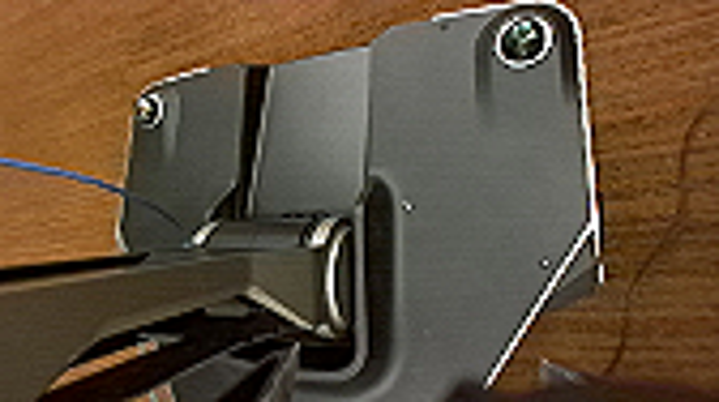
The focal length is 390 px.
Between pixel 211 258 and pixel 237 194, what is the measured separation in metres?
0.30

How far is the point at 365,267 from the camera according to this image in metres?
0.40

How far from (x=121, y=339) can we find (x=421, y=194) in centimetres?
30.5

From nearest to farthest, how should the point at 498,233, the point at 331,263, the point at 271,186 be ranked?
the point at 331,263
the point at 498,233
the point at 271,186

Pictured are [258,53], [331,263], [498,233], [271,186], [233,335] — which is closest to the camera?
[233,335]

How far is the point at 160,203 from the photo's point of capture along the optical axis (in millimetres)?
581

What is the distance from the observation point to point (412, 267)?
0.42m

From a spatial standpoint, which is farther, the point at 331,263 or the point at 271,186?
the point at 271,186

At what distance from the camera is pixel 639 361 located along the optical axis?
56.9 centimetres

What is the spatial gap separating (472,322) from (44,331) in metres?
0.35

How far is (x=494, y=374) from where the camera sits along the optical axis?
1.241 feet

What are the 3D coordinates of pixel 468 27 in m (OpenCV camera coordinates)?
(0.124, -0.196, 0.436)

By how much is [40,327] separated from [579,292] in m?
0.41

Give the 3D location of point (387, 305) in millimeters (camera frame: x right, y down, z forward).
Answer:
(31, 114, 420)

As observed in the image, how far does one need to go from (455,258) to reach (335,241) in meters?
0.13

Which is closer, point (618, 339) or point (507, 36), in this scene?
point (507, 36)

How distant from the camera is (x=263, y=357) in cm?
43.1

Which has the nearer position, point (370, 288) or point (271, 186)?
point (370, 288)

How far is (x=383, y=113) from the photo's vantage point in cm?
46.3

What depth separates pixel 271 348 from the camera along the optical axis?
0.42 m

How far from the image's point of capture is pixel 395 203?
0.44 meters

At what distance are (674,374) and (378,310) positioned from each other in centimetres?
48.5

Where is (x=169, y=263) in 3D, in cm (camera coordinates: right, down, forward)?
(-10.8, 3.5, 22.0)
